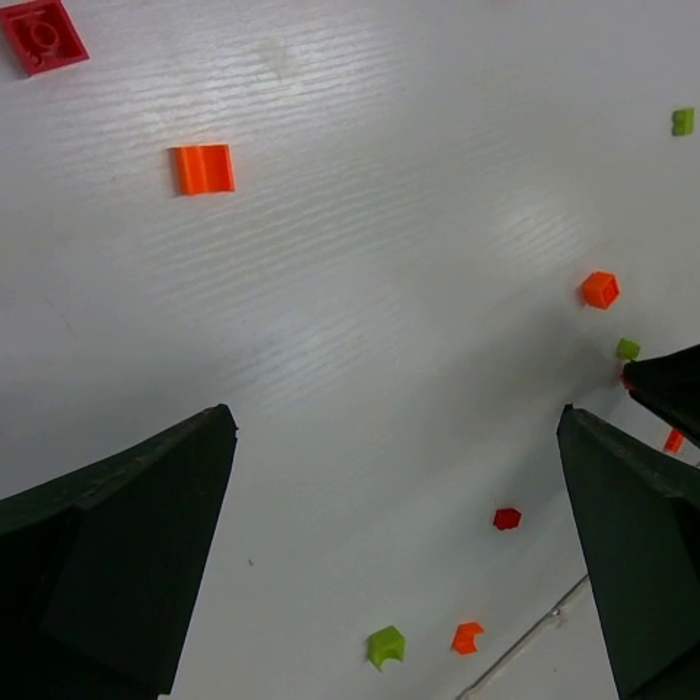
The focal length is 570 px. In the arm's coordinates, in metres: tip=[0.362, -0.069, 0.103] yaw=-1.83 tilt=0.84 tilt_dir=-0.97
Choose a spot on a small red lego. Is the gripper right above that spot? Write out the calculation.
Small red lego: at (40, 29)
Where the gripper would land: (254, 343)
Gap right in the picture ≈ -0.058 m
Gap up in the picture ≈ 0.102 m
Picture right, in the arm's axes = (cos(yaw), sin(yaw)) = (cos(-1.83), sin(-1.83)) = (-0.256, -0.967)
Picture up, in the arm's axes = (-sin(yaw), cos(yaw)) = (0.967, -0.256)
Move = gap right × picture right + gap up × picture up = -0.058 × (-0.256, -0.967) + 0.102 × (0.967, -0.256) = (0.113, 0.030) m
New position = tip + move = (0.362, -0.069) + (0.113, 0.030) = (0.475, -0.039) m
Distance to move = √(0.113² + 0.030²) = 0.117 m
Lined up (within 0.02 m)? 0.117 ≥ 0.02, so no
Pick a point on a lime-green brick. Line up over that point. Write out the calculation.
Lime-green brick: at (387, 642)
Where the gripper would land: (254, 343)
Gap right in the picture ≈ 0.061 m
Gap up in the picture ≈ -0.182 m
Picture right, in the arm's axes = (cos(yaw), sin(yaw)) = (cos(-1.83), sin(-1.83)) = (-0.256, -0.967)
Picture up, in the arm's axes = (-sin(yaw), cos(yaw)) = (0.967, -0.256)
Move = gap right × picture right + gap up × picture up = 0.061 × (-0.256, -0.967) + (-0.182) × (0.967, -0.256) = (-0.192, -0.012) m
New position = tip + move = (0.362, -0.069) + (-0.192, -0.012) = (0.170, -0.081) m
Distance to move = √((-0.192)² + (-0.012)²) = 0.192 m
Already lined up (within 0.02 m)? 0.192 ≥ 0.02, so no
